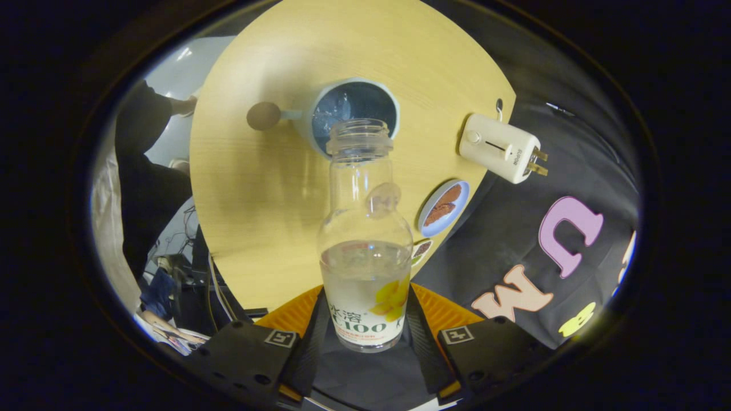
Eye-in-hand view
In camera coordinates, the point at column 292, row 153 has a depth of 21.9 centimetres.
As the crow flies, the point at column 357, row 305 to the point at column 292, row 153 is 21.5 centimetres.
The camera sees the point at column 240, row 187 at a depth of 20.9 centimetres.
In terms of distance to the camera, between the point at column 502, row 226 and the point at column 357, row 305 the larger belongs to the point at column 502, row 226.
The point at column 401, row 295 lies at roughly 10.9 centimetres from the camera.
